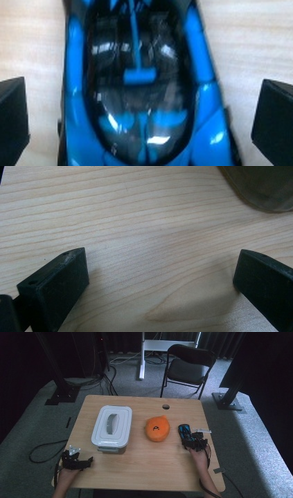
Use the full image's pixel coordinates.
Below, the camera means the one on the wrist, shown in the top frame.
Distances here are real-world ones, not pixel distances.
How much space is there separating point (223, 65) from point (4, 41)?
0.388ft

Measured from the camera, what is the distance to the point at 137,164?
96mm

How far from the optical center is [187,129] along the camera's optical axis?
102mm

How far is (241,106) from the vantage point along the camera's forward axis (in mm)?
136

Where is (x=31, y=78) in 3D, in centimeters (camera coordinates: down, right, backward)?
(-0.2, -6.0, -13.8)

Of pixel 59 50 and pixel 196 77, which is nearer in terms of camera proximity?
pixel 196 77

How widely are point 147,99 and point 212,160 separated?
31 mm

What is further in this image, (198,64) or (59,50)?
(59,50)

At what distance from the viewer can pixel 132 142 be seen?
0.099m

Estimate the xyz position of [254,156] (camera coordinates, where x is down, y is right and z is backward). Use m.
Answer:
(0.032, 0.046, -0.127)

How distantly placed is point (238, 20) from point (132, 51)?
0.075 metres

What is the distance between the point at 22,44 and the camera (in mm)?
147

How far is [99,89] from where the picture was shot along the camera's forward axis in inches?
4.17

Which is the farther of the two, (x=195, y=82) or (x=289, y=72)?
(x=289, y=72)

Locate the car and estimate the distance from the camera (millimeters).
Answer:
(149, 113), 103 millimeters

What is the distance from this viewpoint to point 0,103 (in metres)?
0.073

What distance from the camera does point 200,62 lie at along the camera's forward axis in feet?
0.371
